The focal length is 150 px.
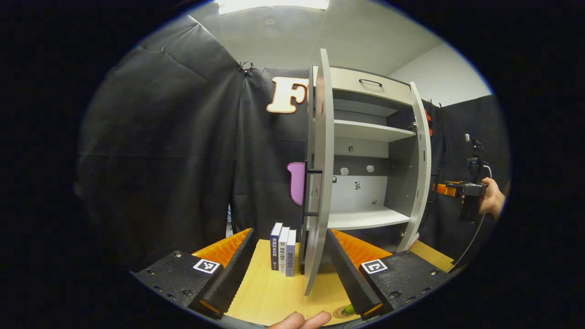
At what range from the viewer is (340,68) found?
18.88 inches

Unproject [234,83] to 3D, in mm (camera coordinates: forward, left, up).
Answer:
(695, 346, 566)

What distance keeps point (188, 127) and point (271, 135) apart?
1.613 feet

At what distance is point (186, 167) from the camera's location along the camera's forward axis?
424 mm

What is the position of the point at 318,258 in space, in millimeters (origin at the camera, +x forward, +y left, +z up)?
(243, -55, -214)

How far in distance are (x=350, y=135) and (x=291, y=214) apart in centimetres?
62.2

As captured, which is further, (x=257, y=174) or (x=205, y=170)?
(x=257, y=174)

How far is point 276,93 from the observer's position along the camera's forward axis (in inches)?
31.74

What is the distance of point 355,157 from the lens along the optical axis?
2.371ft

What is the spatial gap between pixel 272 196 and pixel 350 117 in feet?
2.28

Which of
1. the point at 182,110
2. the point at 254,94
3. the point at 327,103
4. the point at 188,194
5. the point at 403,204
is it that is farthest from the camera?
the point at 254,94

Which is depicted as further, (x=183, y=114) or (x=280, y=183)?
(x=280, y=183)

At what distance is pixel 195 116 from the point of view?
1.461ft

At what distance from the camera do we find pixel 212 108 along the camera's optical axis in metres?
0.54

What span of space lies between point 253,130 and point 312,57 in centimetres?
178.5

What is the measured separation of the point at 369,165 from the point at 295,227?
2.063 feet

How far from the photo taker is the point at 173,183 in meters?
0.36

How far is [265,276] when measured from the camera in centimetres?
48.4

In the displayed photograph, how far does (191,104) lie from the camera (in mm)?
404

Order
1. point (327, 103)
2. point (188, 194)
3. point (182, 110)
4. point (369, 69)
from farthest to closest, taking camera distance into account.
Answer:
point (369, 69), point (188, 194), point (182, 110), point (327, 103)

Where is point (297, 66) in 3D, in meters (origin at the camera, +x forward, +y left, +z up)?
(0.808, -0.042, 0.806)

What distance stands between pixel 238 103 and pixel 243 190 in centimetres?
58.8

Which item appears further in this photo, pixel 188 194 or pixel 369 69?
pixel 369 69
